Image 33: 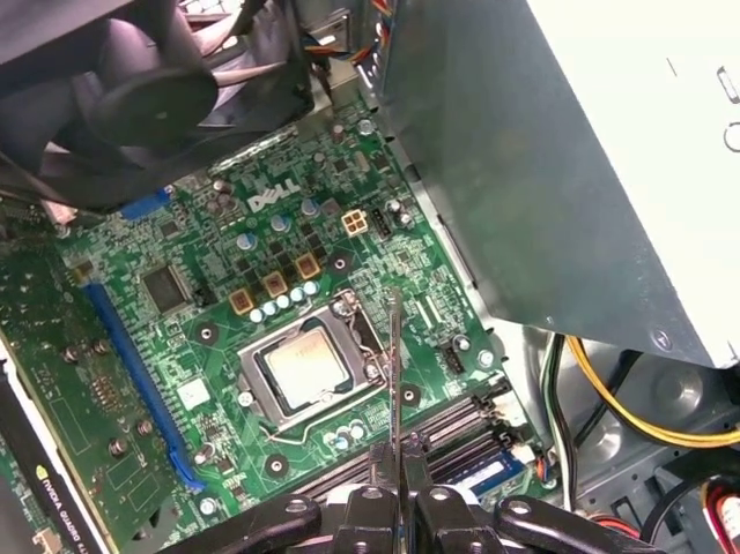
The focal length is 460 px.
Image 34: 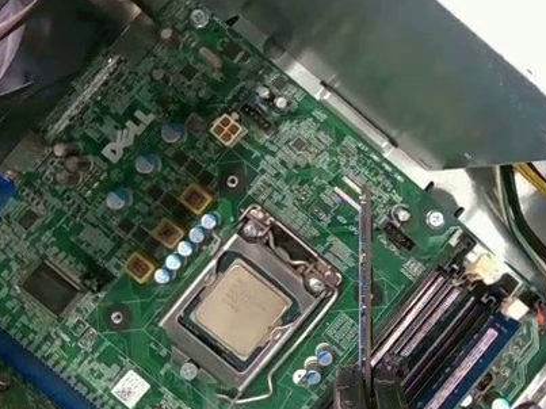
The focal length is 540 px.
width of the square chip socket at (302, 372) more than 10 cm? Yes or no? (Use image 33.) No.
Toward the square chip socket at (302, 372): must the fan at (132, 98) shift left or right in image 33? Right.
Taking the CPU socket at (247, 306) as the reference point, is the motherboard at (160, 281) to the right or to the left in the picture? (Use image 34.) Left.
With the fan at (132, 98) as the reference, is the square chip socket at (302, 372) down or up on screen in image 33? Down.
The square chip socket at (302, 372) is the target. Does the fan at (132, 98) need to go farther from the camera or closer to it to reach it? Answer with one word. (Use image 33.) Farther.
